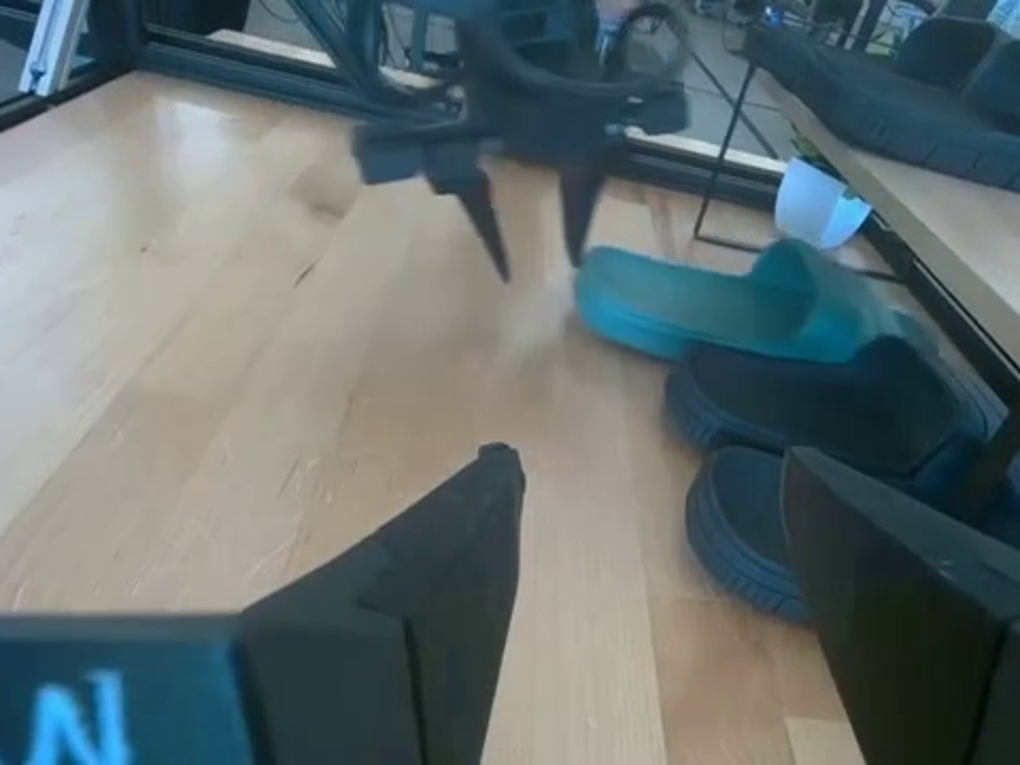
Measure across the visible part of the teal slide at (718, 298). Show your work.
Physical span ≈ 20.7 cm
Endpoints: (576, 297), (880, 301)
Apparent span = √((880 - 576)² + (301 - 297)²) = 304 px
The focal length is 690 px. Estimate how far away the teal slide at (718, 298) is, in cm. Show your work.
Depth = focal length × physical span / apparent span = 690 × 20.7 / 304 = 47.0 cm
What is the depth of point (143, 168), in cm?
48.2
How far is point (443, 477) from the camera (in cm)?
31.5
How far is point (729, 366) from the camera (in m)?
0.386
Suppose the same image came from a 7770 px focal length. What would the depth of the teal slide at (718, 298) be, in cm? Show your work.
Depth = focal length × physical span / apparent span = 7770 × 20.7 / 304 = 529.1 cm
